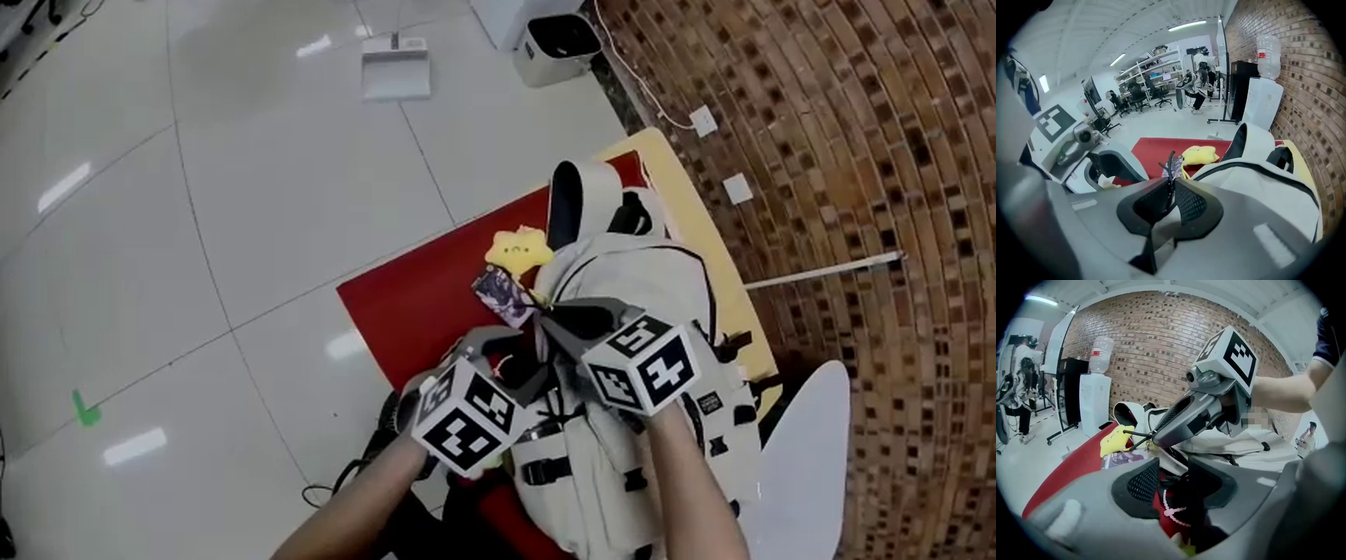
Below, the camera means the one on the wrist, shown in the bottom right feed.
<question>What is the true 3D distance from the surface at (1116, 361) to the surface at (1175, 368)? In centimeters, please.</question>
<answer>About 82.6 centimeters.</answer>
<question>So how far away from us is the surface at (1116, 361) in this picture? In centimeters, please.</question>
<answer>About 87.9 centimeters.</answer>
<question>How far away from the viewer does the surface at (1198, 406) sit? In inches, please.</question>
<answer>About 4.3 inches.</answer>
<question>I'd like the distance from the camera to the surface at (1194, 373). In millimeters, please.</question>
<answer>About 128 millimeters.</answer>
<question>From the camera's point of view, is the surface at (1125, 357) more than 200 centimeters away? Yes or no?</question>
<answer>No.</answer>
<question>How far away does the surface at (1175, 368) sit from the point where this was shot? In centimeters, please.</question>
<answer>About 91.2 centimeters.</answer>
